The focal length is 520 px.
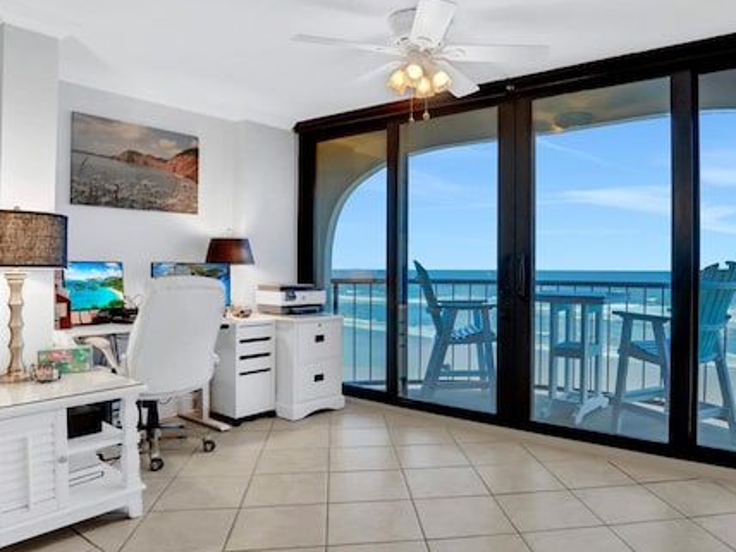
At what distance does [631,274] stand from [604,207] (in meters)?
0.46

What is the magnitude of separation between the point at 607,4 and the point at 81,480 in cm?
327

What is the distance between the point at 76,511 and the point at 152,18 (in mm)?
2326

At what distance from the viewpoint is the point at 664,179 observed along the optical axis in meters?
2.88

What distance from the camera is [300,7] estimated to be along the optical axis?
253 centimetres

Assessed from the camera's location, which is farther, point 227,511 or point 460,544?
point 227,511

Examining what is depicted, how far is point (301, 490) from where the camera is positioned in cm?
272

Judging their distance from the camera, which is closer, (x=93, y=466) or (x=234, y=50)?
(x=93, y=466)

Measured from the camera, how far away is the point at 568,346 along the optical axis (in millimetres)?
3553

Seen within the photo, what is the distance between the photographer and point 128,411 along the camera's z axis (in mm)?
2485

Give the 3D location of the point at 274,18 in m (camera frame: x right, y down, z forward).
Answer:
(-0.46, -1.30, 2.66)

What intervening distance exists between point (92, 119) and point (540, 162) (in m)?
3.02

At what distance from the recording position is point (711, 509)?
7.62 feet

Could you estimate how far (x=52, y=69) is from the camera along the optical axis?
2878 mm

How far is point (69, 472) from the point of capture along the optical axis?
8.33 ft

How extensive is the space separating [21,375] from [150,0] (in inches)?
71.7

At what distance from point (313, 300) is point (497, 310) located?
1.51 meters

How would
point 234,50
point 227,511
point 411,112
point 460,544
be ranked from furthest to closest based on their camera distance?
point 411,112 > point 234,50 > point 227,511 > point 460,544

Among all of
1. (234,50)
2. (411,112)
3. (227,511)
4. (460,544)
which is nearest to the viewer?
(460,544)

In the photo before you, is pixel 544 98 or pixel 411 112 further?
pixel 411 112

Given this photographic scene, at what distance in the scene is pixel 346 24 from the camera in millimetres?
2658

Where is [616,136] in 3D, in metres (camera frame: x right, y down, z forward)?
(1.59, -0.89, 3.14)

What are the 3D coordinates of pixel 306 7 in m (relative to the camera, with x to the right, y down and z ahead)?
(-0.28, -1.29, 2.52)
